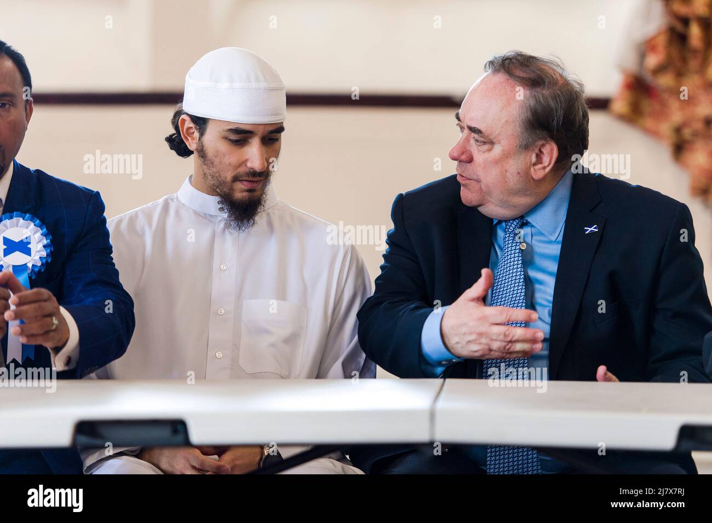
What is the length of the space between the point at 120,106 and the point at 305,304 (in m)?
2.31

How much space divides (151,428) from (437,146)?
10.6 ft

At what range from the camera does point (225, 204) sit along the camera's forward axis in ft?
8.31

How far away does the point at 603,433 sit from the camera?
1.30 metres

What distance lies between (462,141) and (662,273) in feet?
2.22

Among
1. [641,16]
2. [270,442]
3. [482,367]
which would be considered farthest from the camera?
[641,16]

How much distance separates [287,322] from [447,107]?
90.4 inches

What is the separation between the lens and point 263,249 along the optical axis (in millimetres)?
2574

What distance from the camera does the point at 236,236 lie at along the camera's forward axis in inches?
101

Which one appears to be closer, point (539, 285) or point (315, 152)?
point (539, 285)

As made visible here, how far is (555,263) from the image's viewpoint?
2.24m

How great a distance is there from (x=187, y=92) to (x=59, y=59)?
83.0 inches

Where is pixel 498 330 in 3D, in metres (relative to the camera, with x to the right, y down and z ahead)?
(0.33, 0.16, 1.81)

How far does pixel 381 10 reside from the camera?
447 cm

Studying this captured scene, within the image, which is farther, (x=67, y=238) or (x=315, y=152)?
(x=315, y=152)

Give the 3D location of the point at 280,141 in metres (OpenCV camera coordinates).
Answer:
(-0.24, -0.39, 2.56)

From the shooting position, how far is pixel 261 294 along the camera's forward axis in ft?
8.20

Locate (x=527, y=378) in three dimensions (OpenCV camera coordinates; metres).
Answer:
(0.46, 0.31, 2.11)

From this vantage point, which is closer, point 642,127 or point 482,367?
point 482,367

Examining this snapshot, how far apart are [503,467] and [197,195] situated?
129cm

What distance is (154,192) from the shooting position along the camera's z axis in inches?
169

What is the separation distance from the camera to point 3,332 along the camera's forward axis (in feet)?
6.48

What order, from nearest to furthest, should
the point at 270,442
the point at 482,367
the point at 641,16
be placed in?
1. the point at 270,442
2. the point at 482,367
3. the point at 641,16
